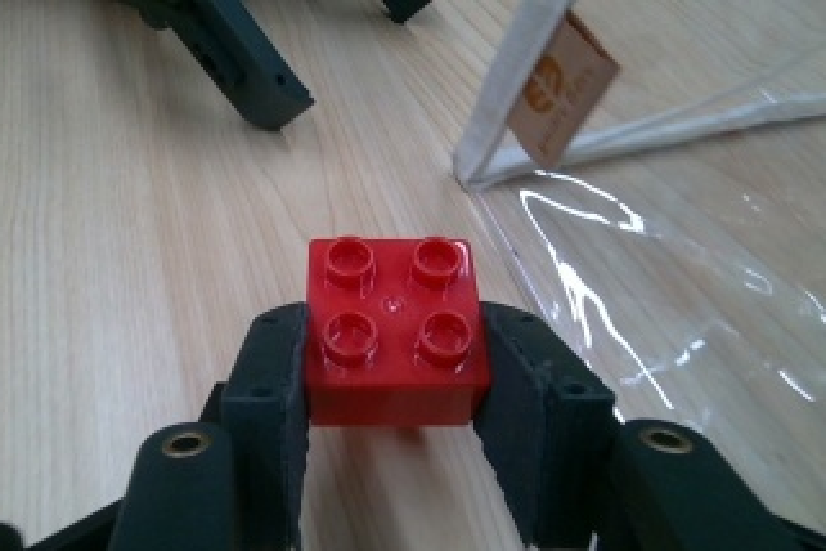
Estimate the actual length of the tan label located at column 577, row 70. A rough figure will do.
It's about 30 mm long.
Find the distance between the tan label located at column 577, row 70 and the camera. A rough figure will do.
I'd estimate 116 mm.
